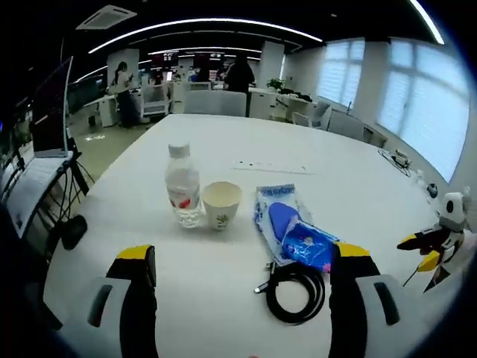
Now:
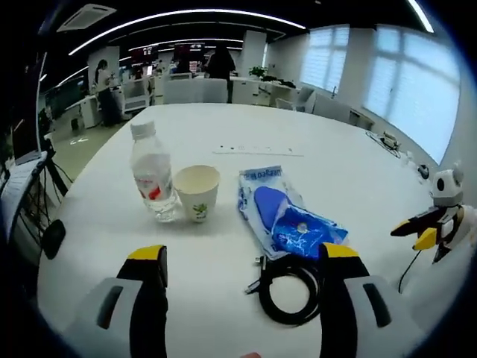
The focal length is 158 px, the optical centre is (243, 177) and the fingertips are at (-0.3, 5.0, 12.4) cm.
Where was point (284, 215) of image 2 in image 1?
[293, 229]
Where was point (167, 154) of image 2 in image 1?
[196, 172]
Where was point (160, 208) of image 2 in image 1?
[187, 215]
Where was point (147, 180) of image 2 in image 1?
[181, 192]
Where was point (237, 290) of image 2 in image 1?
[247, 290]
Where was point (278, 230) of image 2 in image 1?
[288, 241]
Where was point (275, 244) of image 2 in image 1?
[284, 253]
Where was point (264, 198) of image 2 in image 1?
[278, 213]
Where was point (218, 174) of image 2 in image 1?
[240, 192]
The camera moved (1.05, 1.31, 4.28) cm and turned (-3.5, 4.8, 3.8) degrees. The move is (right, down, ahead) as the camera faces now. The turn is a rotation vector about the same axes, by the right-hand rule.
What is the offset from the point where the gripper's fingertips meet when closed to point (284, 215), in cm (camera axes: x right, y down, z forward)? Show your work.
In image 1: (293, 229)
Lens distortion: small
With the camera's turn undone = (293, 229) rotated by (3.5, -4.8, -3.8) degrees = (281, 215)
Parallax in x = 281 - 284 = -3 px, too small to triangulate
Depth by eye ~ 23.5 cm
Right of the camera ~ 6.4 cm
Down from the camera ~ 6.0 cm
From the fingertips = (right, down, depth) - fingertips = (6.4, 6.0, 23.5) - (-0.3, 5.0, 12.4) = (6.7, 1.0, 11.1) cm
If I closed now, would that point be between the fingertips? no
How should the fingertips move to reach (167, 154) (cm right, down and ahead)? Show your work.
In image 1: (196, 172)
Lens distortion: too large to triangulate
Depth by eye ~ 20.2 cm
Right of the camera ~ -10.7 cm
Down from the camera ~ -3.1 cm
From the fingertips = (right, down, depth) - fingertips = (-10.7, -3.1, 20.2) - (-0.3, 5.0, 12.4) = (-10.4, -8.1, 7.8) cm
If I closed now, would that point be between the fingertips? no
